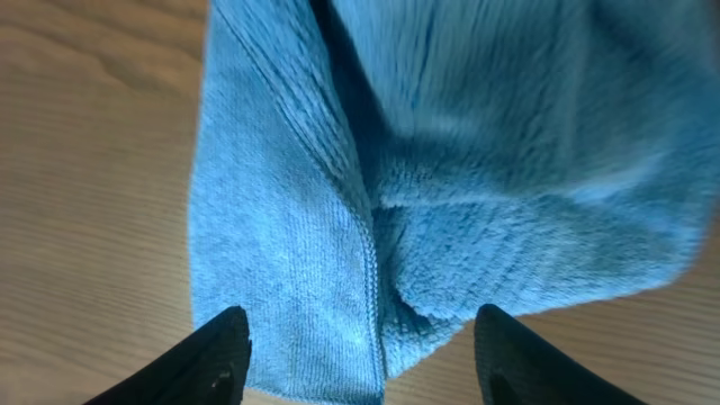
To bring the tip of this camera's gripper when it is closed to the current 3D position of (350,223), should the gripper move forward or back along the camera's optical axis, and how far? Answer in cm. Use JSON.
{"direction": "forward", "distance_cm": 6.2}

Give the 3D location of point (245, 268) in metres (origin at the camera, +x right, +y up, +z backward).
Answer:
(-0.055, -0.033, -0.180)

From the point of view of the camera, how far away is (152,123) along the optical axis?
0.558 feet

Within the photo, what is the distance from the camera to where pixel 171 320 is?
20.3 centimetres

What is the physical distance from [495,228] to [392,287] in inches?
2.08

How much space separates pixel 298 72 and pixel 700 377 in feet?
0.716

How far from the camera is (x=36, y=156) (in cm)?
18.6

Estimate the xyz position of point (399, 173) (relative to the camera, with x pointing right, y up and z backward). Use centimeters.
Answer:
(1.8, 1.1, -15.2)

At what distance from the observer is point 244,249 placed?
17.7cm

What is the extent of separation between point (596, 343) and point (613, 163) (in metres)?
0.085

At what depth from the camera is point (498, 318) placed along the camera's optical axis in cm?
8.2

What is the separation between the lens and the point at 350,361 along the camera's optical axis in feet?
0.582

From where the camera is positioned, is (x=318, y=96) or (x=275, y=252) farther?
(x=275, y=252)

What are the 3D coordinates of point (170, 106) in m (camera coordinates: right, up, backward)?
(-0.085, 0.043, -0.166)

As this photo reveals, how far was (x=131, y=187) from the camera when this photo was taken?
18.2cm

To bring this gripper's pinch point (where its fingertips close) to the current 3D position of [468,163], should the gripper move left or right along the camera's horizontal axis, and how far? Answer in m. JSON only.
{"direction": "right", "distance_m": 0.045}

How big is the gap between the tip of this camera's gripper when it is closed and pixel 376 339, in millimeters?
81

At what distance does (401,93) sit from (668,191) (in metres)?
0.111

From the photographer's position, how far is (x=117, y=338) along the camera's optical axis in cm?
21.3

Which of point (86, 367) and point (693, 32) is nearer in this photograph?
point (693, 32)

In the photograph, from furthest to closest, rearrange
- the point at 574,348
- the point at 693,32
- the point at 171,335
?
the point at 171,335
the point at 574,348
the point at 693,32

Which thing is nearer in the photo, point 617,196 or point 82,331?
point 617,196

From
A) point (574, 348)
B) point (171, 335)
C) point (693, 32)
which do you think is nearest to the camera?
point (693, 32)

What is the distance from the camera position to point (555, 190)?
0.475 feet

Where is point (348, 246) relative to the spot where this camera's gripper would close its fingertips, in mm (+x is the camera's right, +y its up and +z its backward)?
(-4, 15, -65)

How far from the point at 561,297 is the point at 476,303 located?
1.42 inches

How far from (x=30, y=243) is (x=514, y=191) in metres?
0.254
